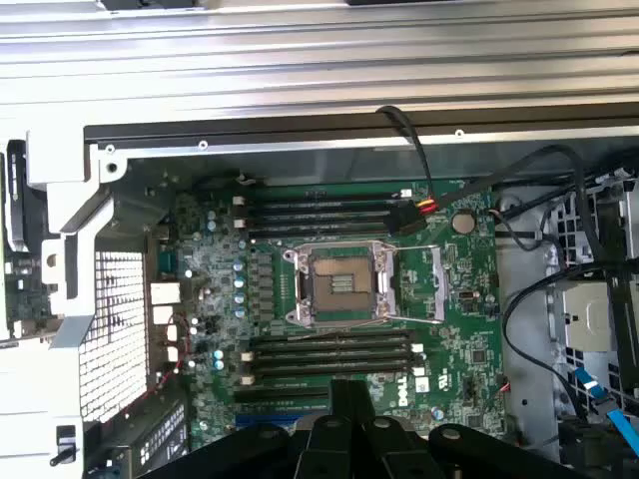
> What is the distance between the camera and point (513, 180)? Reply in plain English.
Point (513, 180) has a depth from the camera of 36.5 centimetres.
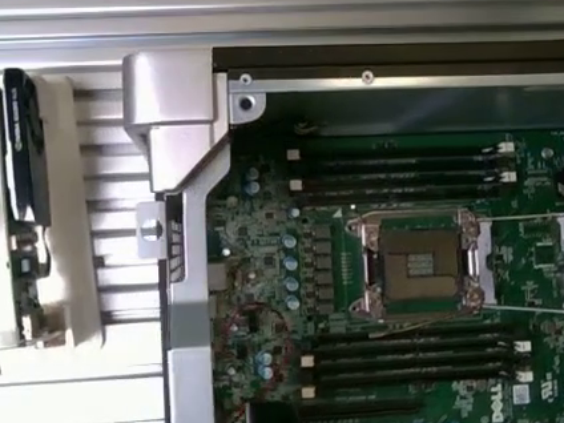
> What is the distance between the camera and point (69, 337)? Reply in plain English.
Point (69, 337) has a depth from the camera of 31.8 centimetres.
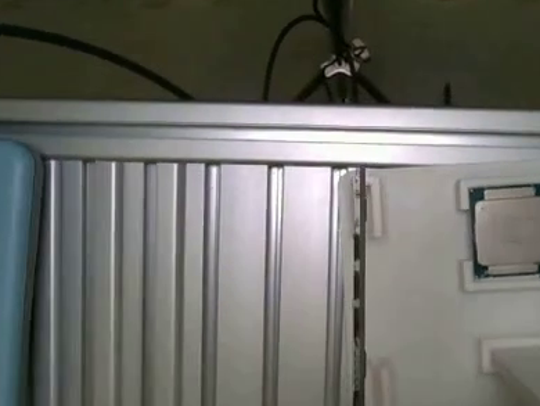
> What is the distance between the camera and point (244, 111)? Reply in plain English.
Point (244, 111) has a depth from the camera of 34.2 centimetres.
